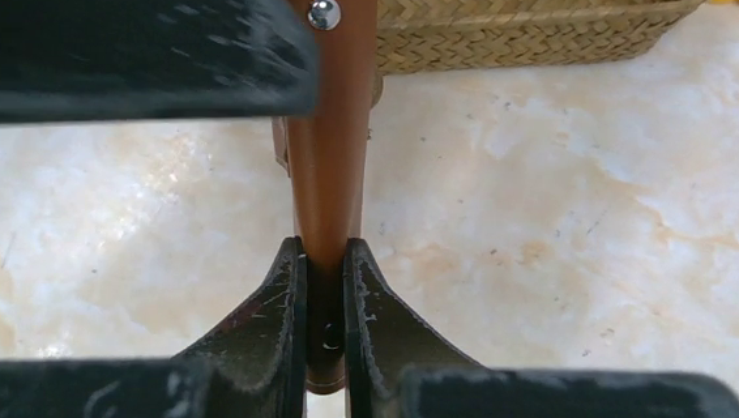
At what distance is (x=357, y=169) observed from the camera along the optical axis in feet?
0.405

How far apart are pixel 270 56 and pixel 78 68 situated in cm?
2.6

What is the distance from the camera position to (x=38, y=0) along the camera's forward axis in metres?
0.062

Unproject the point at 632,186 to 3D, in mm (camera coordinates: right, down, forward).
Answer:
(126, -11, 275)

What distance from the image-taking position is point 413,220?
0.278 metres

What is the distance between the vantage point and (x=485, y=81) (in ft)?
0.937

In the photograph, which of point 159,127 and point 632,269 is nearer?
point 632,269

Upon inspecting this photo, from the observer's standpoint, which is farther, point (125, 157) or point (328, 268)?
point (125, 157)

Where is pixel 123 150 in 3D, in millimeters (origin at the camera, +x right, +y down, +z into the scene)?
(-129, -31, 290)

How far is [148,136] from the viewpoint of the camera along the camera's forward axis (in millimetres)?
290

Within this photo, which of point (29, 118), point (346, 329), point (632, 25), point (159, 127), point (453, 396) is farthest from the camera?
point (159, 127)

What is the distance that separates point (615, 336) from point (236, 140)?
0.671 ft

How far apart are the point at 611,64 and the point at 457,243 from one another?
0.393 feet

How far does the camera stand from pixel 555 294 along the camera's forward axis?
0.884 feet

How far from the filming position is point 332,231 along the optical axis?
125mm

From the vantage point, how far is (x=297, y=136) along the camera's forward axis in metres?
0.119

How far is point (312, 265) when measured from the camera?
123mm

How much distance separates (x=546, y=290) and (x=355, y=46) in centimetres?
19.4

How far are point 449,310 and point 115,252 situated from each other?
0.553 feet

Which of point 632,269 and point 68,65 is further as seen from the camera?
point 632,269

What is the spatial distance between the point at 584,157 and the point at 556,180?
18 millimetres

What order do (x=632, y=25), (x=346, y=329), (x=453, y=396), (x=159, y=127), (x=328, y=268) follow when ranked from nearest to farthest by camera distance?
(x=453, y=396), (x=346, y=329), (x=328, y=268), (x=632, y=25), (x=159, y=127)

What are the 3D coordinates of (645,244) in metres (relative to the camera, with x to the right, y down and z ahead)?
(0.129, 0.016, 0.271)
